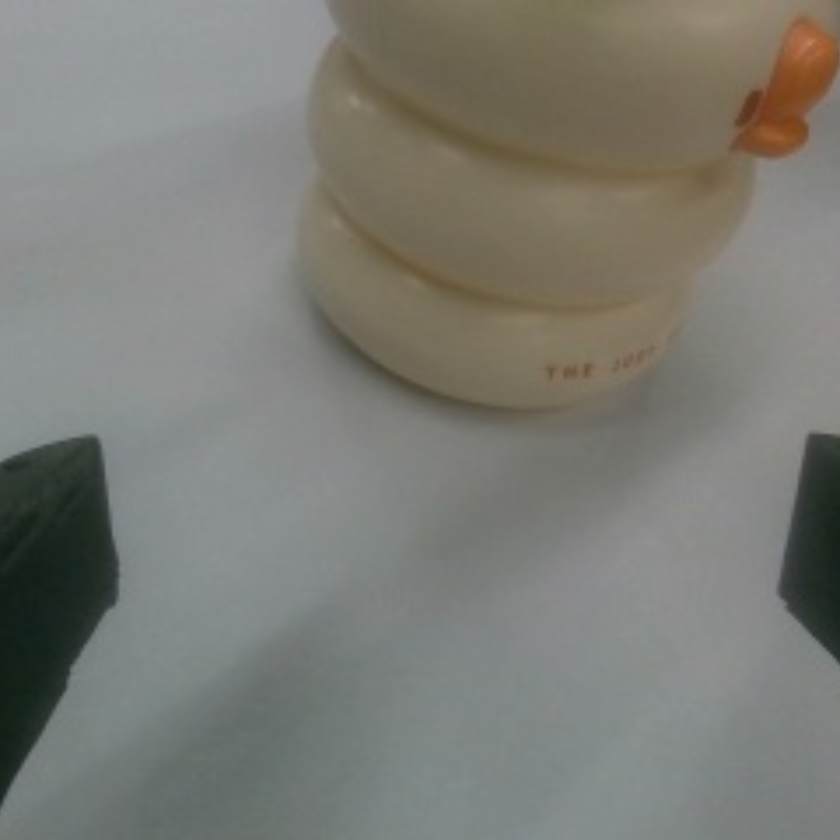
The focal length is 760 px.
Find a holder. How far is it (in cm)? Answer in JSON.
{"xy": [533, 194], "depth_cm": 14.1}
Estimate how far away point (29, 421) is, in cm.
16.6
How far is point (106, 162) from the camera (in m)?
0.23
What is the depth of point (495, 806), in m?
0.13
